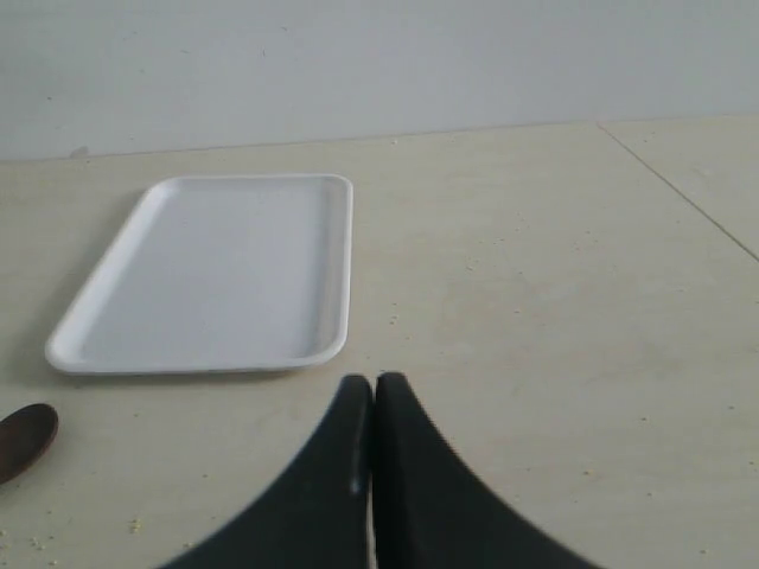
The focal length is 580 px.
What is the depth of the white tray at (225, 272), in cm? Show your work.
Physical span ≈ 19.4 cm
Opposite edges: (91, 277), (349, 270)
Apparent span = √((349 − 91)² + (277 − 270)²) = 258 px
Depth = focal length × physical span ÷ apparent span = 580 × 19.4 ÷ 258 = 43.6 cm
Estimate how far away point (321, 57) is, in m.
0.61
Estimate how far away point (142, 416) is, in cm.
34.5
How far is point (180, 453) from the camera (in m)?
0.32
